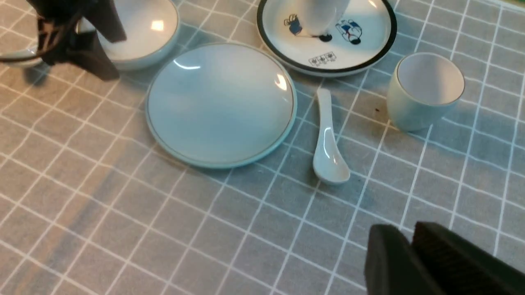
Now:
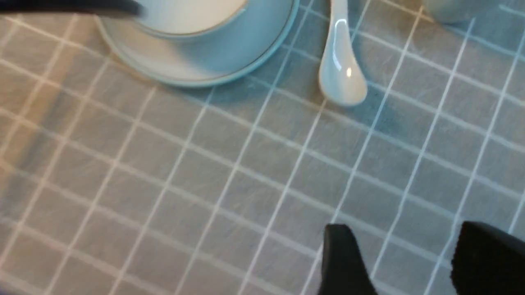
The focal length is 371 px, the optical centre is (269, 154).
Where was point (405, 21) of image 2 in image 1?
[377, 130]
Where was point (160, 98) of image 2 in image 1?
[188, 178]
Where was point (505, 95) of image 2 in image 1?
[462, 184]
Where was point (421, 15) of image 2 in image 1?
[389, 126]
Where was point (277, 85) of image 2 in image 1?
[280, 171]
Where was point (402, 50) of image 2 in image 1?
[376, 149]
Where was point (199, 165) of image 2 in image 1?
[217, 231]
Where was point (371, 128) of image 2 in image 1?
[357, 205]
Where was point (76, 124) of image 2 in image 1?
[120, 196]
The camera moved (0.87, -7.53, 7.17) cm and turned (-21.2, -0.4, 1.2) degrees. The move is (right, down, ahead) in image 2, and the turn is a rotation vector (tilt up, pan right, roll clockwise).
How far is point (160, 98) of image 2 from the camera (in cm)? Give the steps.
In image 1: (188, 178)
Lens distortion: small
With the camera's turn undone = (188, 178) rotated by (21.2, 0.4, -1.2) degrees = (186, 39)
Shift in y = 39 - 98 = -59 px
Pixels from centre = 39 - 154 = -115 px
Depth = (focal length * move down - pixels from centre * move ahead) / shift = (371 * (-7.53) - (-115) * 7.17) / (-59) = (-2793.63 - (-824.55)) / (-59) = -1969.08 / (-59) = 33.4 cm
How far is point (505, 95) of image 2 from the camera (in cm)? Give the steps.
In image 1: (462, 184)
Lens distortion: small
With the camera's turn undone = (462, 184) rotated by (21.2, 0.4, -1.2) degrees = (473, 39)
Shift in y = 39 - 95 = -56 px
Pixels from centre = 39 - 154 = -115 px
Depth = (focal length * move down - pixels from centre * move ahead) / shift = (371 * (-7.53) - (-115) * 7.17) / (-56) = (-2793.63 - (-824.55)) / (-56) = -1969.08 / (-56) = 35.2 cm
